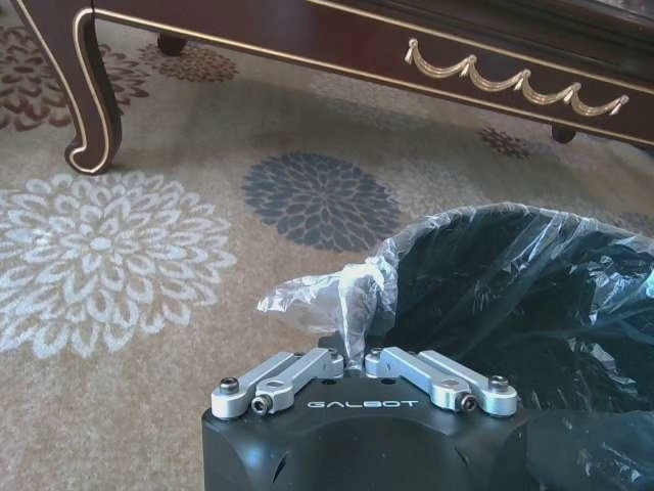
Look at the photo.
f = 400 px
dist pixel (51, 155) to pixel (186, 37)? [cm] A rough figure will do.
~41cm.
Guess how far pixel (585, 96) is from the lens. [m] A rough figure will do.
~0.76m.
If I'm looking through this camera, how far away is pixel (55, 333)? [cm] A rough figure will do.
~56cm.
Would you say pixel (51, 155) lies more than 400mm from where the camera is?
Yes.
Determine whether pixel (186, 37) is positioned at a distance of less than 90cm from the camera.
Yes.
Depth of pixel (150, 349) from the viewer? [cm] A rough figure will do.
~58cm.
